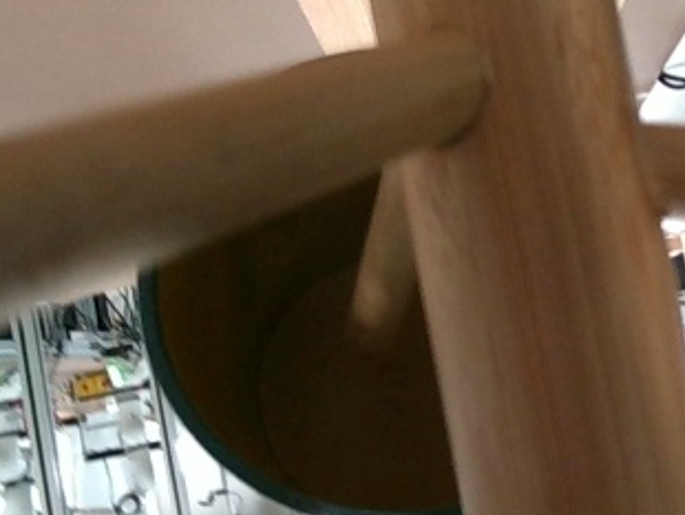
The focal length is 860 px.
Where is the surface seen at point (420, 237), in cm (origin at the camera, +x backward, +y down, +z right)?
(-8.8, -0.2, 0.8)

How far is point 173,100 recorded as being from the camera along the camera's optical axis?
0.07 meters

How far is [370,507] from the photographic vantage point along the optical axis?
0.453 ft

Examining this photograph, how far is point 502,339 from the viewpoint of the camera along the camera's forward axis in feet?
0.26

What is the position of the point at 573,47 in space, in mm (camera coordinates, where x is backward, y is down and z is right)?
(-82, -21, 23)

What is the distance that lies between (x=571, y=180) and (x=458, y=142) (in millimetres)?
12

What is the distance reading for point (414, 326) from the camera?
14.6 cm

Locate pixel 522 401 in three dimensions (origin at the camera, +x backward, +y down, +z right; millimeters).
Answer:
(-78, 13, 17)

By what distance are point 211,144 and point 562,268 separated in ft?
0.11

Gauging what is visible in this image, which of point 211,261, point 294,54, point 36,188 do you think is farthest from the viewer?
point 294,54

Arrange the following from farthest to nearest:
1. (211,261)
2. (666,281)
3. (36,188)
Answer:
(211,261)
(666,281)
(36,188)

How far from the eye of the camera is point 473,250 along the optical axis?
82 mm

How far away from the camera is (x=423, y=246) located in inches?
3.45

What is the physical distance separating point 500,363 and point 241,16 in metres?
0.58

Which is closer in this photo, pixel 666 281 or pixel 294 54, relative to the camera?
pixel 666 281

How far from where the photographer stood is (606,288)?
0.253 feet

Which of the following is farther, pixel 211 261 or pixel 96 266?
pixel 211 261

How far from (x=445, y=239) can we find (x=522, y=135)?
1.3cm

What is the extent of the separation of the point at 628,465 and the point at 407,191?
3.5 cm

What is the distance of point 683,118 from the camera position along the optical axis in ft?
3.81

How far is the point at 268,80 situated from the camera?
72 mm

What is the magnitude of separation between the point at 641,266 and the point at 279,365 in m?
0.10

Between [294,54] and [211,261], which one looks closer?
[211,261]
